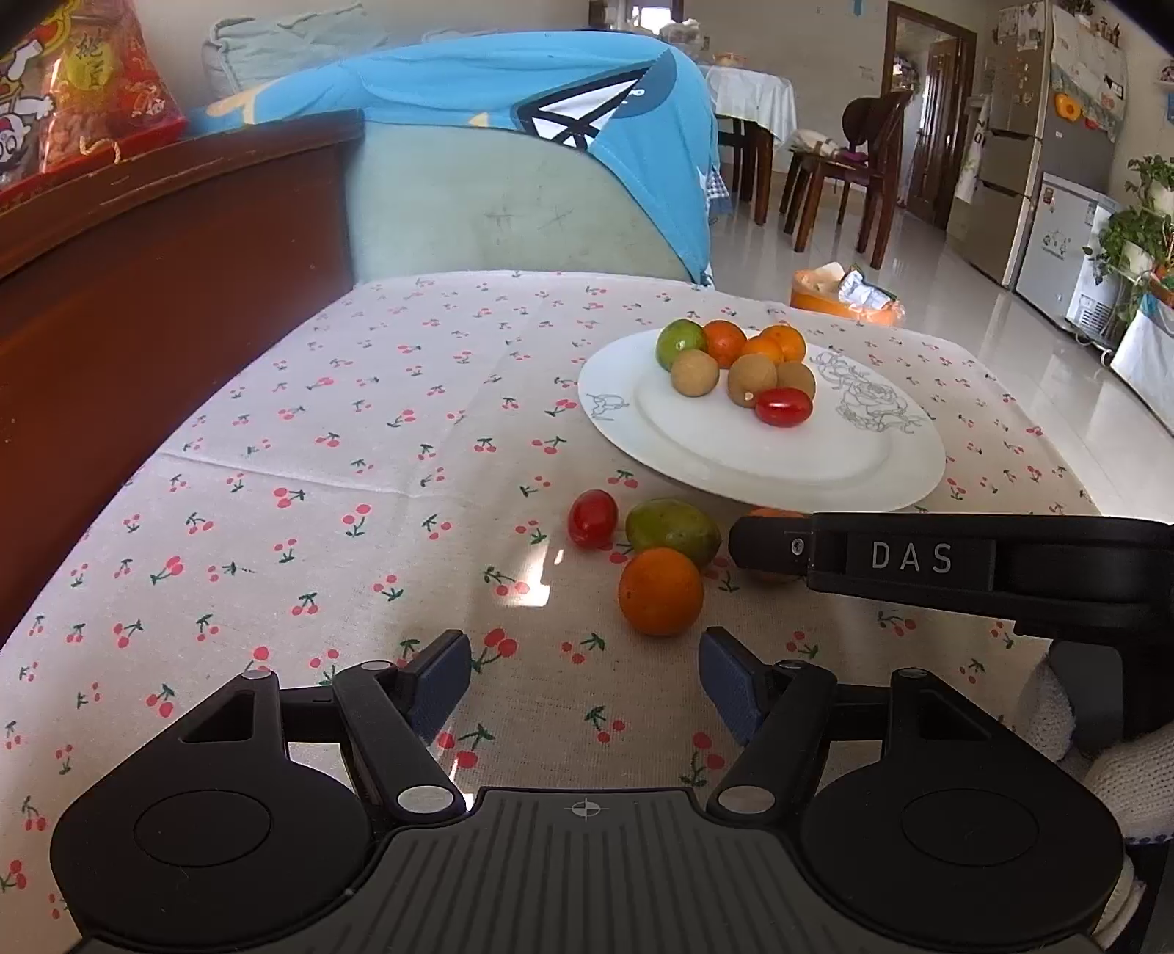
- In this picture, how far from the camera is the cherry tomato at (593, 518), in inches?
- Roughly 8.3 in
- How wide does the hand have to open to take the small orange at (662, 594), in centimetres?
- Roughly 2.8 cm
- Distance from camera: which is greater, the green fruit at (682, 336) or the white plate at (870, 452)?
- The green fruit
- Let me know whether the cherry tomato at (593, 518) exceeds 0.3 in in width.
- Yes
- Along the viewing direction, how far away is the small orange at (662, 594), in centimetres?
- Roughly 17.6 cm
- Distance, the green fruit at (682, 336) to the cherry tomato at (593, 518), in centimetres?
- Roughly 15.3 cm
